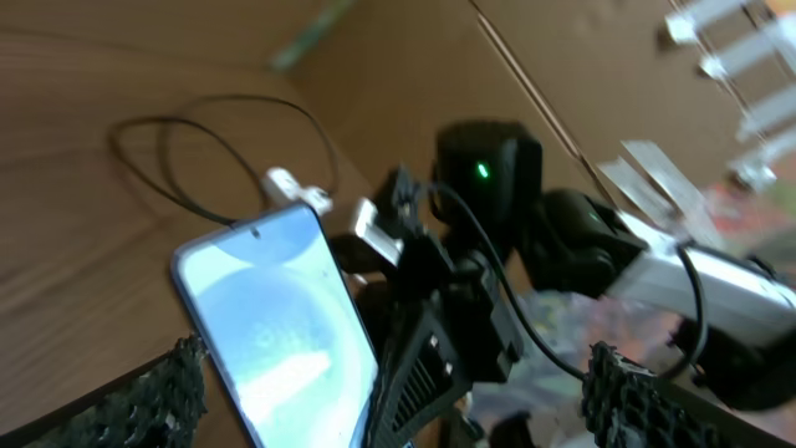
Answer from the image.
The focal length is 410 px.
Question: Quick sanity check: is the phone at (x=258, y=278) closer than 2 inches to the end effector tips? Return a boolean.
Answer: false

